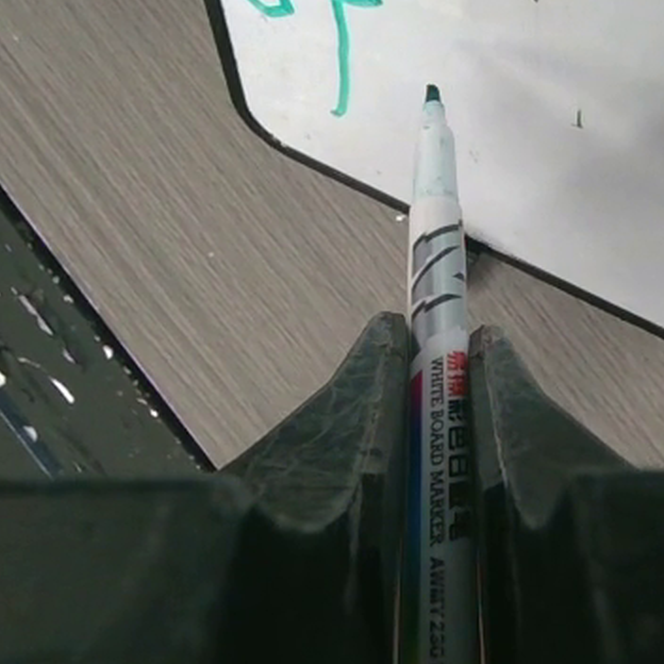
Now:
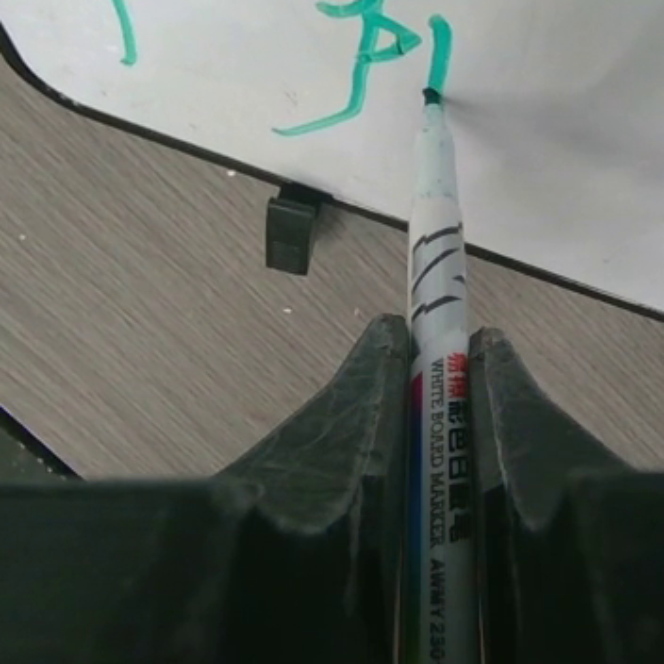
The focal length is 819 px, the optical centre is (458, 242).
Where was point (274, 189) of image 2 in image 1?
hidden
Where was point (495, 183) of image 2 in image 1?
[642, 249]
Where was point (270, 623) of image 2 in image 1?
on the gripper
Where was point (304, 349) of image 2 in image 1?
hidden
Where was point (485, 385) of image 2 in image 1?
on the gripper
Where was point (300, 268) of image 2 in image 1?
hidden
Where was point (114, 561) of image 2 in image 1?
on the gripper
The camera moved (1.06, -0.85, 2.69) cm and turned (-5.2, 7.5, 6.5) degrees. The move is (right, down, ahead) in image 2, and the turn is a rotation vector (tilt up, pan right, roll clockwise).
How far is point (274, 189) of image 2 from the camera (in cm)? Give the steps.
Same point in image 1: hidden, so can't triangulate
Depth ≈ 26.4 cm
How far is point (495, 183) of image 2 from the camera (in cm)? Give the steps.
Same point in image 1: (642, 249)
Lens distortion: small
Corrected for the turn = (642, 249) rotated by (5.2, -7.5, -6.5) degrees = (528, 161)
Disparity in x = 528 - 495 = 33 px
Pixels from centre = 528 - 458 = 70 px
Depth = (focal length × move right - pixels from centre × move ahead) / disparity = (819 × 1.06 - 70 × 2.69) / 33 = (868.14 - 188.3) / 33 = 679.84 / 33 = 20.6 cm
